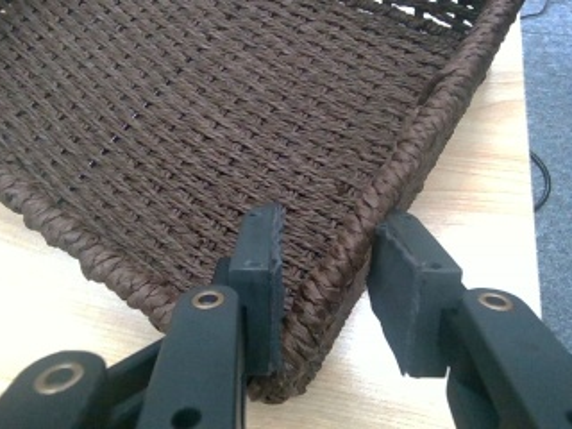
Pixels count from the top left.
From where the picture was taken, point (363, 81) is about 23.3 cm away.
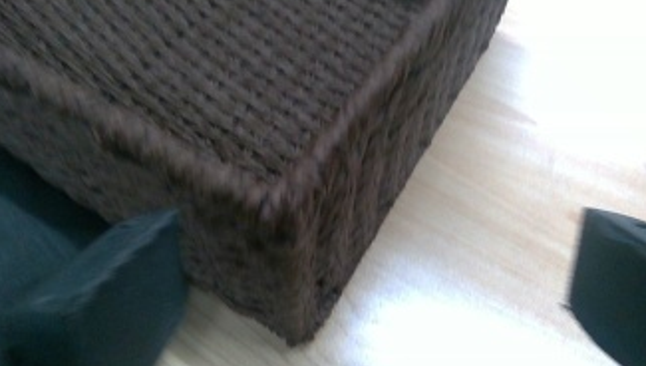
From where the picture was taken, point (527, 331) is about 19.7 cm away.
